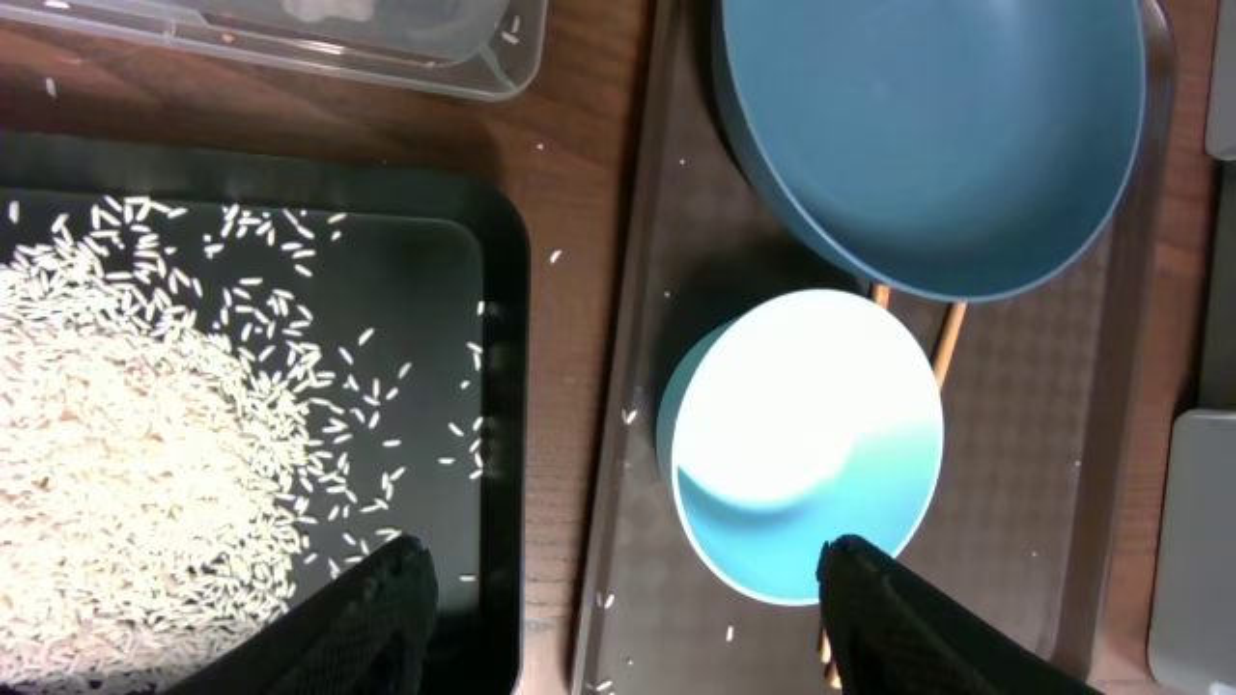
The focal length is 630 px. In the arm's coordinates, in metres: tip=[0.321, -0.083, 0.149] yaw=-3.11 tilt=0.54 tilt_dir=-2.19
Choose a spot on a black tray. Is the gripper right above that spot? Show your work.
Black tray: pixel (427, 257)
Where the gripper would land: (482, 424)
Offset right in the picture: about -0.020 m
Offset up in the picture: about 0.063 m
Picture right, in the arm's axes = (cos(yaw), sin(yaw)) = (cos(-3.11), sin(-3.11)) = (-1.000, -0.032)
Picture up, in the arm's axes = (-sin(yaw), cos(yaw)) = (0.032, -1.000)
Move = offset right * picture right + offset up * picture up = -0.020 * (-1.000, -0.032) + 0.063 * (0.032, -1.000) = (0.022, -0.062) m
Goal = tip + move = (0.321, -0.083) + (0.022, -0.062) = (0.343, -0.145) m
Length of the move = sqrt(0.022^2 + (-0.062)^2) = 0.066 m
Lined up (within 0.02 m)? 0.066 >= 0.02, so no
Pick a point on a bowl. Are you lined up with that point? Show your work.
Bowl: pixel (800, 416)
Where the gripper would land: (482, 424)
Offset right in the picture: about 0.138 m
Offset up in the picture: about -0.001 m
Picture right, in the arm's axes = (cos(yaw), sin(yaw)) = (cos(-3.11), sin(-3.11)) = (-1.000, -0.032)
Picture up, in the arm's axes = (-sin(yaw), cos(yaw)) = (0.032, -1.000)
Move = offset right * picture right + offset up * picture up = 0.138 * (-1.000, -0.032) + (-0.001) * (0.032, -1.000) = (-0.138, -0.003) m
Goal = tip + move = (0.321, -0.083) + (-0.138, -0.003) = (0.183, -0.086) m
Length of the move = sqrt((-0.138)^2 + (-0.003)^2) = 0.138 m
Lined up (within 0.02 m)? 0.138 >= 0.02, so no
